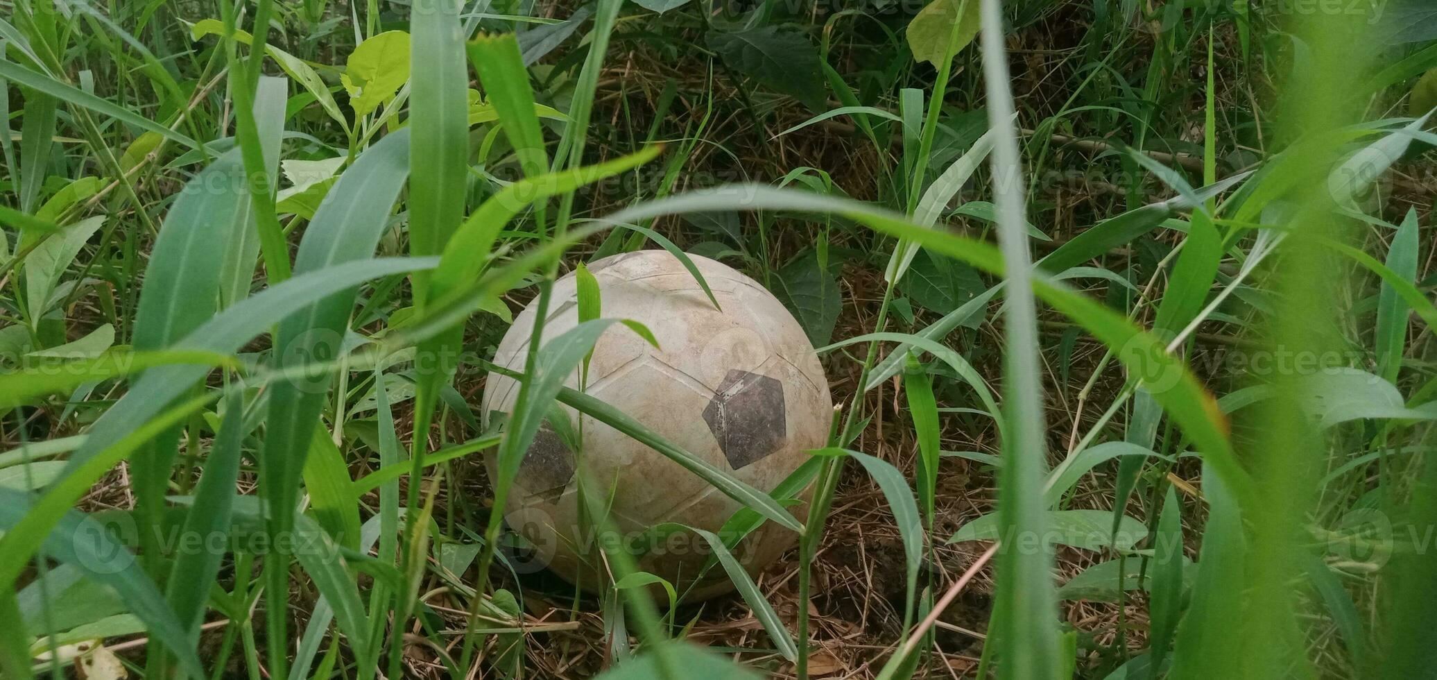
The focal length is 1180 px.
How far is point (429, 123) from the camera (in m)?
0.363
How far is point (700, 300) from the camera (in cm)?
75.6
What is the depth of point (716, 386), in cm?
73.6
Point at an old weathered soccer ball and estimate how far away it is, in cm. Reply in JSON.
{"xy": [680, 400], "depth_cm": 72.8}
